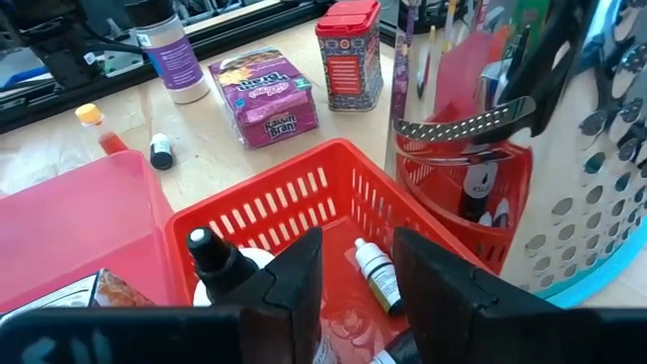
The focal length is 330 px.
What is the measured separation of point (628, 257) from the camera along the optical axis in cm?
16.8

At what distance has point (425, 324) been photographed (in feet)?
0.264

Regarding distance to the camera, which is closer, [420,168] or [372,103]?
[420,168]

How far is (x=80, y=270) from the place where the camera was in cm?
23.0

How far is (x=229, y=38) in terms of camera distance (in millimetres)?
479

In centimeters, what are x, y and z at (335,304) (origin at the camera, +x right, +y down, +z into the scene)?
(0.6, 6.7, 18.1)

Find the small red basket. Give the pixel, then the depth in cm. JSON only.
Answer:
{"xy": [274, 197], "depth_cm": 19.2}

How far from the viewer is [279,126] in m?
0.291

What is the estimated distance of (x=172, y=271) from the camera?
5.78 inches

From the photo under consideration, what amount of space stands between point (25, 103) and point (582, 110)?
0.568m

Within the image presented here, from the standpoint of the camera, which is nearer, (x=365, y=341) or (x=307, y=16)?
(x=365, y=341)

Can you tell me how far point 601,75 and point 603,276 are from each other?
129 millimetres

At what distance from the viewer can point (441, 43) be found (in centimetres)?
11.2

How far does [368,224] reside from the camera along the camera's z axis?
0.651 feet

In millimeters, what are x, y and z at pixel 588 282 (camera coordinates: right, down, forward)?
(133, 50, 162)

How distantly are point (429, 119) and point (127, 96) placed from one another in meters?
0.433

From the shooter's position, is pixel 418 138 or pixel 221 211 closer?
pixel 418 138

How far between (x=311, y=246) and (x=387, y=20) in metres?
0.418
